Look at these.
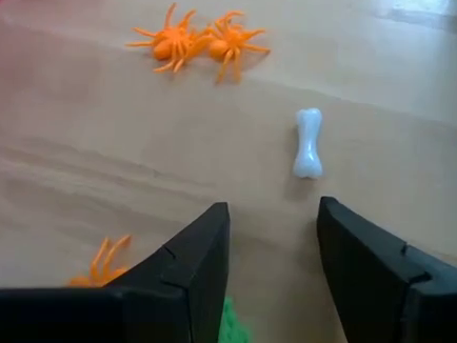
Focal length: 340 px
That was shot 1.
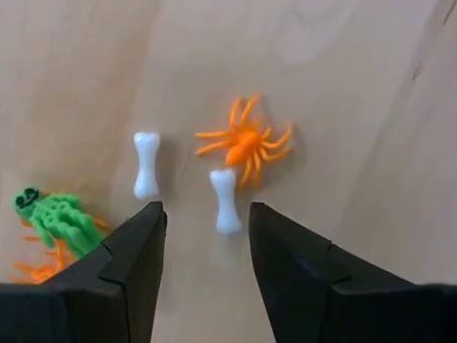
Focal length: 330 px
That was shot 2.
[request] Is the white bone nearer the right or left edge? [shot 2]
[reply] Left
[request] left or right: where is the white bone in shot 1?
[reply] Right
